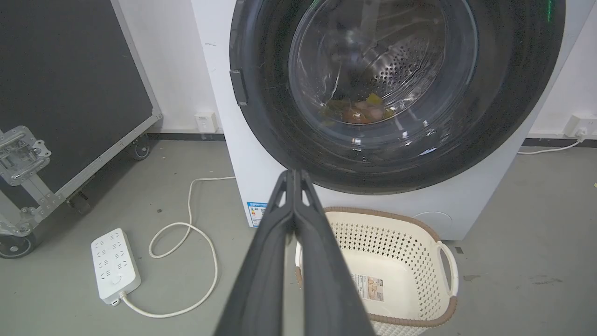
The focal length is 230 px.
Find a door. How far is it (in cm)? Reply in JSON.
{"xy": [513, 94], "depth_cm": 34.5}
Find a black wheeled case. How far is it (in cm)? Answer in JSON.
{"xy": [70, 84], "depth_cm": 70.8}
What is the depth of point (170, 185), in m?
0.961
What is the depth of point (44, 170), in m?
0.645
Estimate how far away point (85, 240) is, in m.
0.755
